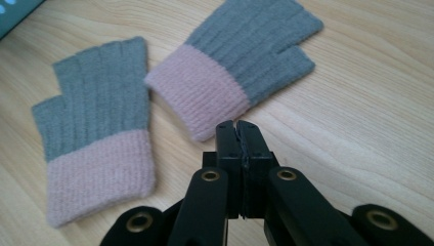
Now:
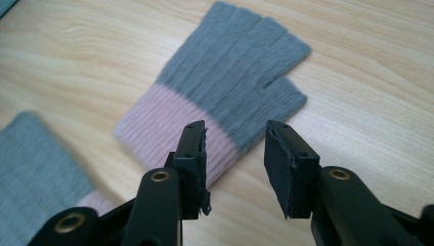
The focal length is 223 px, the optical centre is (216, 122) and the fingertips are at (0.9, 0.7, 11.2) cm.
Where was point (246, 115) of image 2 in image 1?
[260, 73]
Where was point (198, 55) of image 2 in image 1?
[222, 24]
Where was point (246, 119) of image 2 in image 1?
[259, 76]
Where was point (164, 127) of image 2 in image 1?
[188, 77]
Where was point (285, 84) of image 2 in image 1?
[296, 52]
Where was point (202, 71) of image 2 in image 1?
[224, 36]
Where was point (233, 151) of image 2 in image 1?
[246, 101]
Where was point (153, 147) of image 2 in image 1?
[177, 90]
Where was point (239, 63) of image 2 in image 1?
[257, 31]
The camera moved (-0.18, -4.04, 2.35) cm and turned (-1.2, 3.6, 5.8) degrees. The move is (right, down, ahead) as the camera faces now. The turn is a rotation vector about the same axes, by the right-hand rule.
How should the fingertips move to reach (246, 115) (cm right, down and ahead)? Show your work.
In image 1: (260, 73)
Lens distortion: small
Without the rotation = (260, 73) rotated by (1.2, -3.6, -5.8) degrees = (240, 65)
Parallax in y = 65 - 115 = -50 px
Pixels from centre = 65 - 122 = -57 px
Depth = (focal length * move down - pixels from centre * move ahead) / parallax = (223 * (-4.04) - (-57) * 2.35) / (-50) = (-900.92 - (-133.95)) / (-50) = -766.97 / (-50) = 15.3 cm
Right of the camera = (x - centre x) * depth / focal length = (246 - 216) * 15.3 / 223 = 2.1 cm
Down from the camera = (y - centre y) * depth / focal length = (115 - 122) * 15.3 / 223 = -0.5 cm
From the fingertips = (right, down, depth) - fingertips = (2.1, -0.5, 15.3) - (0.9, 0.7, 11.2) = (1.2, -1.2, 4.1) cm
Between the fingers? no
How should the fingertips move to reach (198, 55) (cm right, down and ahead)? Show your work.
In image 1: (222, 24)
Lens distortion: small
Without the rotation = (222, 24) rotated by (1.2, -3.6, -5.8) degrees = (198, 19)
Parallax in y = 19 - 55 = -36 px
Pixels from centre = 19 - 122 = -103 px
Depth = (focal length * move down - pixels from centre * move ahead) / parallax = (223 * (-4.04) - (-103) * 2.35) / (-36) = (-900.92 - (-242.05)) / (-36) = -658.87 / (-36) = 18.3 cm
Right of the camera = (x - centre x) * depth / focal length = (198 - 216) * 18.3 / 223 = -1.5 cm
Down from the camera = (y - centre y) * depth / focal length = (55 - 122) * 18.3 / 223 = -5.5 cm
From the fingertips = (right, down, depth) - fingertips = (-1.5, -5.5, 18.3) - (0.9, 0.7, 11.2) = (-2.4, -6.2, 7.1) cm
Between the fingers? no
